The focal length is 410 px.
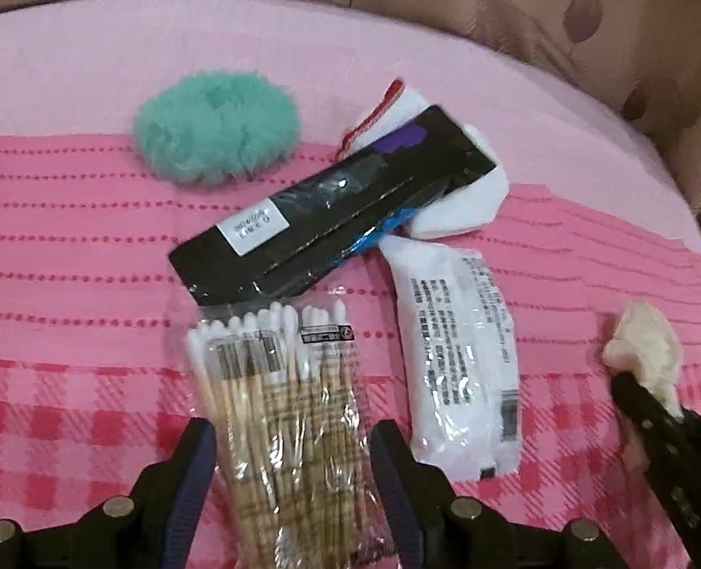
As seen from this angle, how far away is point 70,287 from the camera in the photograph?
141 millimetres

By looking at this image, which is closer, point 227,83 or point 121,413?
point 121,413

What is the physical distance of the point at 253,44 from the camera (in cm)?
26.1

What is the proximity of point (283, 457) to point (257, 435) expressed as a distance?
0.011 m

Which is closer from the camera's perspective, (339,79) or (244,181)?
(244,181)

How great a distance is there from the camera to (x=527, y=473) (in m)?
0.163

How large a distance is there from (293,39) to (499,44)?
0.243 m

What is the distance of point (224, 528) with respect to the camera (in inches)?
4.65

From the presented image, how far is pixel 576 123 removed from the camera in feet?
1.203

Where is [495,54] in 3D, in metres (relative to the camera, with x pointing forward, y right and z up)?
(0.377, 0.164, 0.247)

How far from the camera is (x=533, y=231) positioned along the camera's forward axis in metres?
0.245

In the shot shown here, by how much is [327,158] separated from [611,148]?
35.3cm

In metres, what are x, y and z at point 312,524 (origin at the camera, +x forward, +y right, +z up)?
(0.118, -0.010, -0.078)

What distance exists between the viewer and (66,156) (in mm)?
172

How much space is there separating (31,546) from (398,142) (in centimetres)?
20.7

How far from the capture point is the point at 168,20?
0.840ft

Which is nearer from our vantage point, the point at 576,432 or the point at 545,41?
the point at 576,432

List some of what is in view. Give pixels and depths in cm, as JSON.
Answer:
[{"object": "cotton-swab packet", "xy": [291, 438], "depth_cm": 12.6}]
